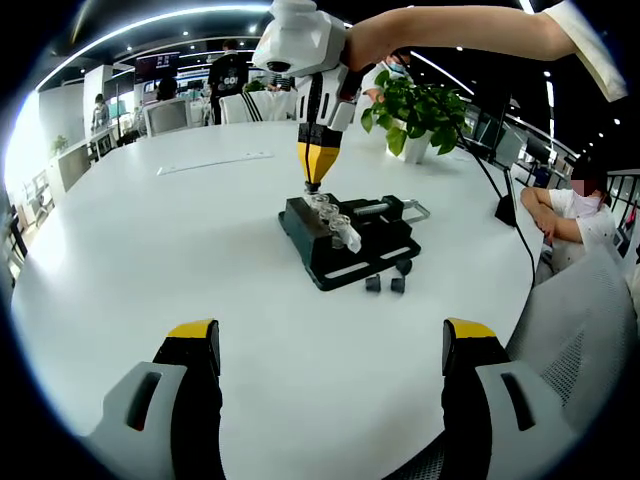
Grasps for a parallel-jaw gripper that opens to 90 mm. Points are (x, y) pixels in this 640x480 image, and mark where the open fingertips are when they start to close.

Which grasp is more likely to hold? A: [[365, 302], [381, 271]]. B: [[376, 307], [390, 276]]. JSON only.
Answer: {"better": "A", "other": "slips"}

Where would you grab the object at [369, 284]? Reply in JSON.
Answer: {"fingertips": [[354, 298], [387, 274]]}

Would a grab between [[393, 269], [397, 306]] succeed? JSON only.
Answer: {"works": true}

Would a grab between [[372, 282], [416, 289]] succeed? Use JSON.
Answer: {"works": false, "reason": "blocked"}

